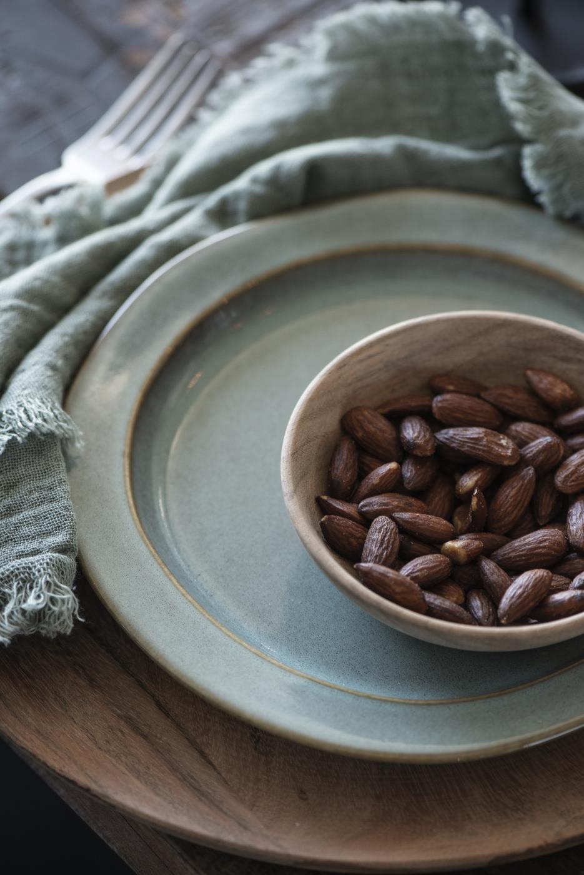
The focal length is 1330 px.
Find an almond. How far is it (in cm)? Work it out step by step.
Pixel: (480, 444)
Edge pixels: (435, 433), (518, 455)
Span in the image = sqrt((518 - 435)^2 + (455 - 433)^2) = 86 px
True span: about 2.1 cm
Depth = focal length * true span / span in the image = 1330 * 2.1 / 86 = 32.5 cm
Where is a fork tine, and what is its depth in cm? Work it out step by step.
Pixel: (135, 89)
Edge pixels: (87, 141), (183, 36)
Span in the image = sqrt((183 - 87)^2 + (141 - 36)^2) = 142 px
True span: about 4.8 cm
Depth = focal length * true span / span in the image = 1330 * 4.8 / 142 = 45.0 cm
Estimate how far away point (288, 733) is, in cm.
29.5
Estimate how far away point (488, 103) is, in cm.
41.6
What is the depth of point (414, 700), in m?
0.305
